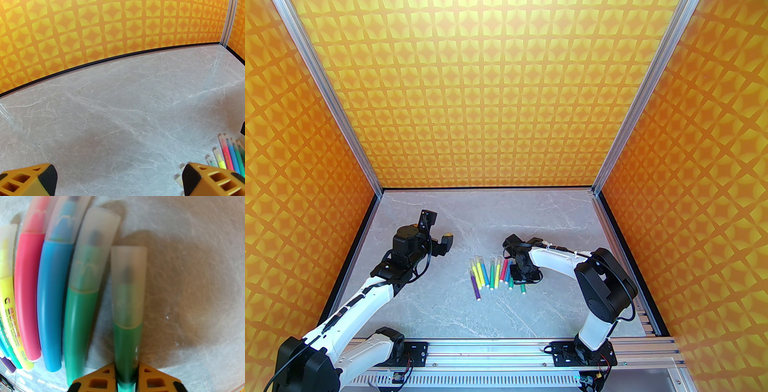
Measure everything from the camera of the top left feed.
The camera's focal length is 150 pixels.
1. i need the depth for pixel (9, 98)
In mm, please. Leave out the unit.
423
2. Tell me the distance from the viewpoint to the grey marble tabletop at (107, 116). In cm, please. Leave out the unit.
36.4
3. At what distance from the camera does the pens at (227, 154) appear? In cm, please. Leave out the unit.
26.1
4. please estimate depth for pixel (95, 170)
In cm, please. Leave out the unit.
27.6
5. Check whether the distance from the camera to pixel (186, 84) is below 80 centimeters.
Yes
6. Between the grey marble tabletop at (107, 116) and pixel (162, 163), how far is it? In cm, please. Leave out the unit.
17.3
